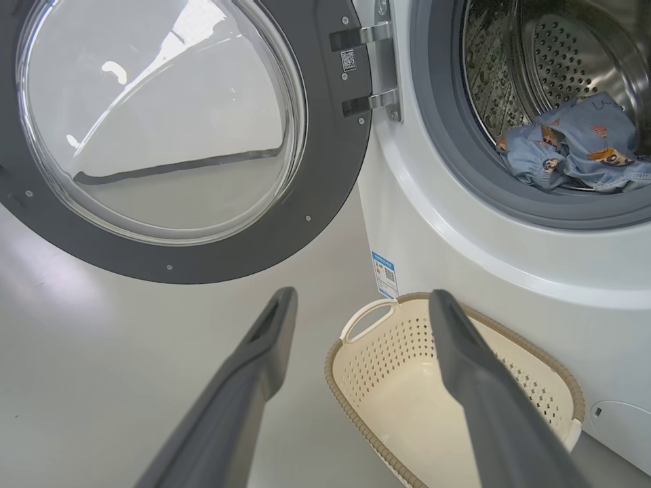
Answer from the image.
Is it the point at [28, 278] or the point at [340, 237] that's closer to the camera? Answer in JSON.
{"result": "point at [340, 237]"}
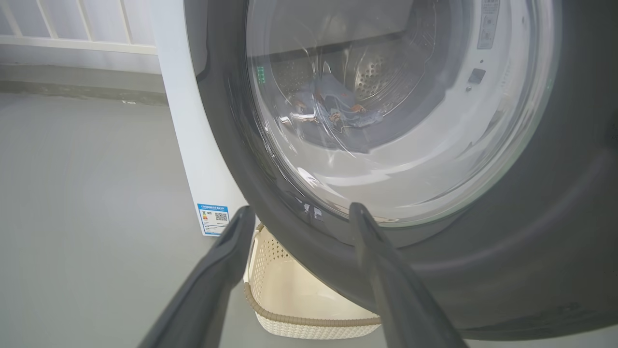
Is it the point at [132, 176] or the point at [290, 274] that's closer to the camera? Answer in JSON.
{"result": "point at [290, 274]"}
